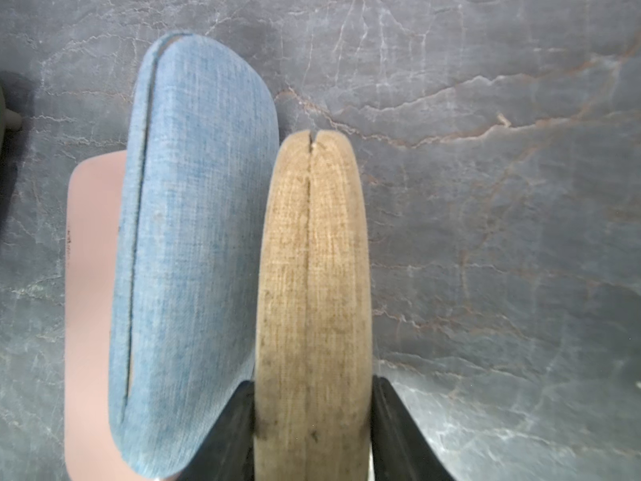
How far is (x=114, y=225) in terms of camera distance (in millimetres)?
132

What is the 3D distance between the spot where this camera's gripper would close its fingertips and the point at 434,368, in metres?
0.059

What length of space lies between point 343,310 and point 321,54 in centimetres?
12.6

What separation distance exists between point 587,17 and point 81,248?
25.1cm

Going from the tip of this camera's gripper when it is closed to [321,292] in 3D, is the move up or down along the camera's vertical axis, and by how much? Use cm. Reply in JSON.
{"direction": "up", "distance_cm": 3.7}

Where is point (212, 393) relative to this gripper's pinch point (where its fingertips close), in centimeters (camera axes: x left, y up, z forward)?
(3.7, -0.1, 0.2)

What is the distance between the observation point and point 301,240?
0.076m

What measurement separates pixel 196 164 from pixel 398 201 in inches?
3.44

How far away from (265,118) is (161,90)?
43 mm

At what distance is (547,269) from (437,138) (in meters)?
0.068

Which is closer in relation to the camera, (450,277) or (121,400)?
(121,400)

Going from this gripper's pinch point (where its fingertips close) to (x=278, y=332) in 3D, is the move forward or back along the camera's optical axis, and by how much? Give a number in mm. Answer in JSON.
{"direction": "back", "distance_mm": 22}

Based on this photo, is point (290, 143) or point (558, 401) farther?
point (558, 401)

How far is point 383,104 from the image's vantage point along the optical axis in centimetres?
13.0

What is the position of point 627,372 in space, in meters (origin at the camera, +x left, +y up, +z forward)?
(-0.115, -0.046, 0.104)

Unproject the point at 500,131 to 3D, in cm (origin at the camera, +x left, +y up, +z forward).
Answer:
(-7.7, 4.4, 11.8)

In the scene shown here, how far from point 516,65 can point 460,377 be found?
127 millimetres

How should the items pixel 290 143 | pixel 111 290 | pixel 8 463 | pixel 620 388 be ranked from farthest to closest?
pixel 8 463
pixel 111 290
pixel 620 388
pixel 290 143

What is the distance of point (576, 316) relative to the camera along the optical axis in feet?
0.357

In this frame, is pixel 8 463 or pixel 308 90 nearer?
pixel 308 90

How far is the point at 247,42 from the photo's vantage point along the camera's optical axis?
0.151 m

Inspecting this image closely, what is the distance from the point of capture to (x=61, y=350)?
181 millimetres

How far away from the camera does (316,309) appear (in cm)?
7.4

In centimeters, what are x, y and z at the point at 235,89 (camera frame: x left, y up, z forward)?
(3.4, 5.7, 10.7)

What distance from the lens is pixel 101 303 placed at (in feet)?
0.435

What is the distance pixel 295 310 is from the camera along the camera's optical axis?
7.4cm

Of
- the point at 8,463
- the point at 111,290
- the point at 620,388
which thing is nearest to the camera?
the point at 620,388
